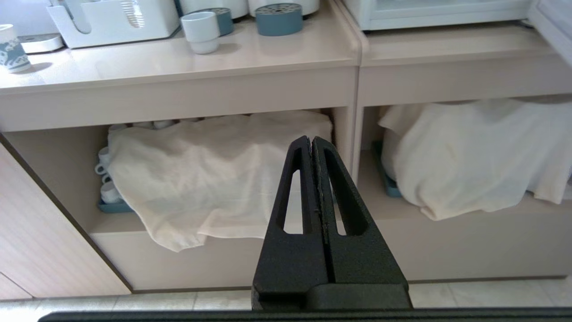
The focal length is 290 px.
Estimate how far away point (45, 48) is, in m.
0.77
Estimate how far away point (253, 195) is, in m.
0.86
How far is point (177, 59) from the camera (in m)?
0.64
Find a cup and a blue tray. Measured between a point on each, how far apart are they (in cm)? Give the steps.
Cup: at (199, 23), depth ~ 60.5 cm
Blue tray: at (392, 190), depth ~ 91.3 cm
Difference in the image plane ~ 63.8 cm
Depth difference = 91.3 - 60.5 = 30.8 cm
Straight-line distance = sqrt(difference in the image plane**2 + depth difference**2) = sqrt(63.8**2 + 30.8**2) = 70.8 cm
